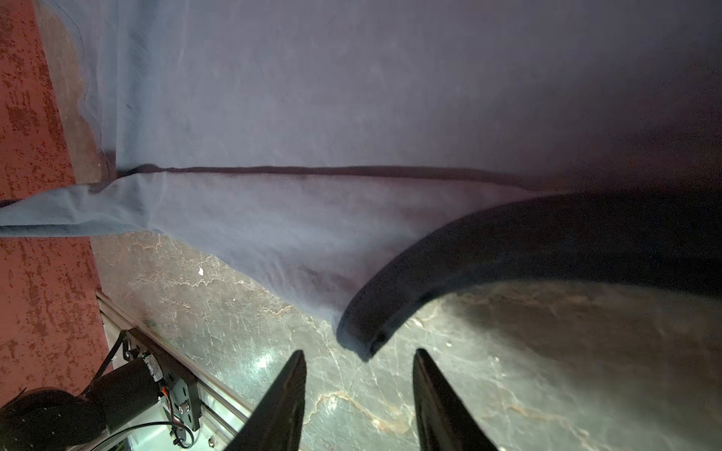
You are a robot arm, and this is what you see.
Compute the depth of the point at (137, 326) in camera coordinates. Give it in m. Approx. 0.397 m.
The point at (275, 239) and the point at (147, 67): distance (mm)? Approx. 190 mm.
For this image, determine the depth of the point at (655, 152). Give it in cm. Approx. 7.1 cm.
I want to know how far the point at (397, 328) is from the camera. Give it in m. Approx. 0.119 m.
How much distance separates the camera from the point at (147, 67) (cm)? Approx. 21.4 cm.
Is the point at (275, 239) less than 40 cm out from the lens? Yes.
